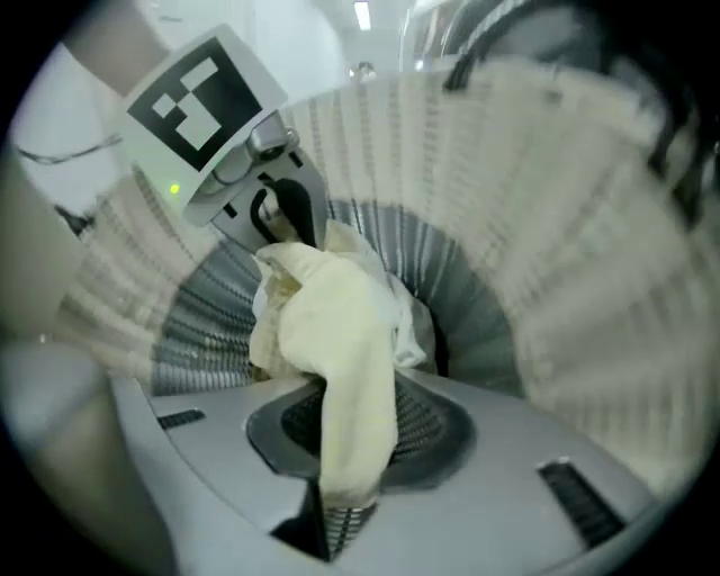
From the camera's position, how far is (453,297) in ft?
0.645

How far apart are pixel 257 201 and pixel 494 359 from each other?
251mm

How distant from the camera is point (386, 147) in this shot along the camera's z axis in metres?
0.142

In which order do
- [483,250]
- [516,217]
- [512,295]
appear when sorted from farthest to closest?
[483,250], [512,295], [516,217]

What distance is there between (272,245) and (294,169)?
0.223 ft

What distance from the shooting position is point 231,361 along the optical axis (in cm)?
19.8

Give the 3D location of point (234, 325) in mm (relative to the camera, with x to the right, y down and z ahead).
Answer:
(-204, 64, 219)

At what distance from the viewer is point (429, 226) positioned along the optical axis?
0.175 m

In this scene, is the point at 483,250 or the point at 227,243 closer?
the point at 483,250

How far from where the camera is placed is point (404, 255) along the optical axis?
0.248m

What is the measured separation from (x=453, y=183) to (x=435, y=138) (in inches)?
1.54

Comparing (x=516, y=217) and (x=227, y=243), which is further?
(x=227, y=243)

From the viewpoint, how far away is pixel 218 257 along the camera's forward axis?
0.624 ft

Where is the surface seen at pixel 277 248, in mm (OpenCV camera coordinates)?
(-80, -32, 139)

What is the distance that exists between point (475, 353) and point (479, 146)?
0.190 m

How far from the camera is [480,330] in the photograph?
0.151 m

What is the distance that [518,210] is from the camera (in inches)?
3.01

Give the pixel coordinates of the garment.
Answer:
(338, 338)
